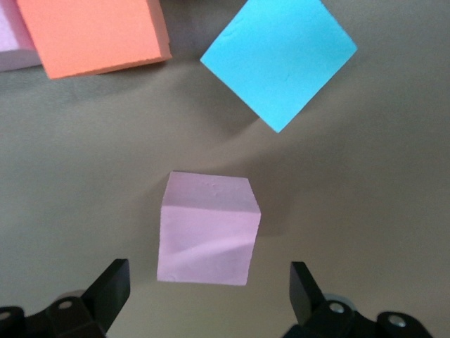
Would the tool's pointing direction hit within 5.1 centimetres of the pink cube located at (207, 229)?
yes
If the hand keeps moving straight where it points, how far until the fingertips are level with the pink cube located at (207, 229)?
around 1.3 centimetres
